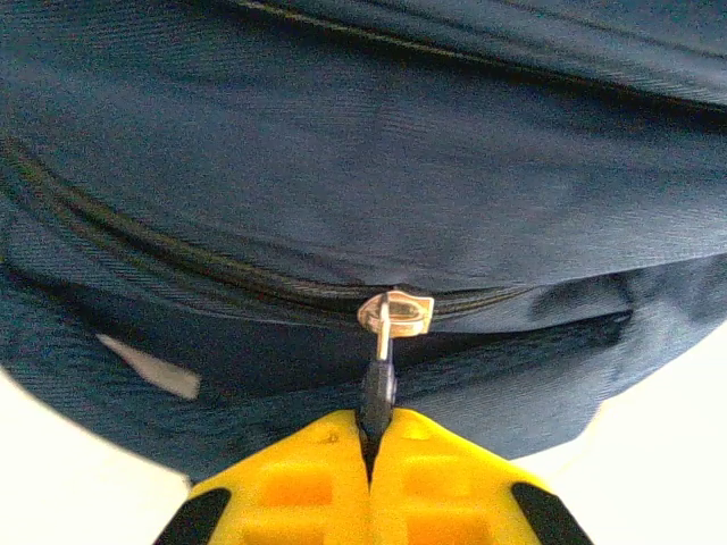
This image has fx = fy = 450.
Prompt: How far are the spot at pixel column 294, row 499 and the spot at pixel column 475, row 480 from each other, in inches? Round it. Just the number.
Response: 1

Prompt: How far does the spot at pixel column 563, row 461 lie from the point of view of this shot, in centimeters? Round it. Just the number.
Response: 15

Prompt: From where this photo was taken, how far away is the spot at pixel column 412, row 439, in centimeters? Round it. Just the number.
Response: 8

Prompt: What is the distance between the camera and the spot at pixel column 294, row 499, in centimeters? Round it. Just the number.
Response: 7

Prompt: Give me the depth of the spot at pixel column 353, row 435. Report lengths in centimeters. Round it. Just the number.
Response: 8

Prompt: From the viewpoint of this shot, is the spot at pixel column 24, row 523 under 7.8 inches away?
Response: yes

